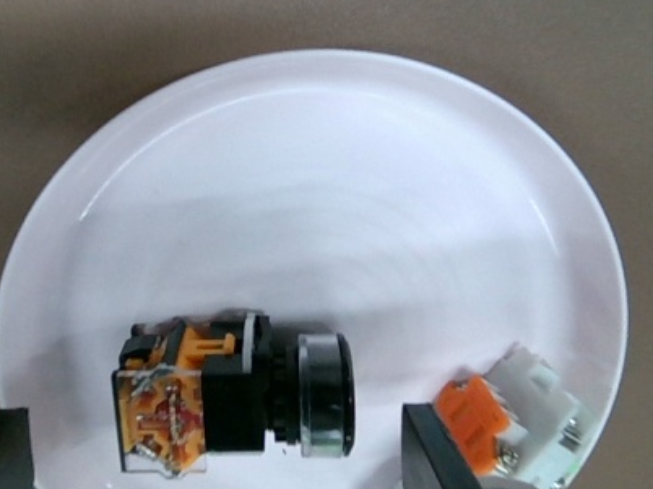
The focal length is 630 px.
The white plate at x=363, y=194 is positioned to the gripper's right.
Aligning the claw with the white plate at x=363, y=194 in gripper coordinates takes 4.2cm right and 5.5cm up.
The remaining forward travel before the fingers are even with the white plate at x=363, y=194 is 2.8cm.
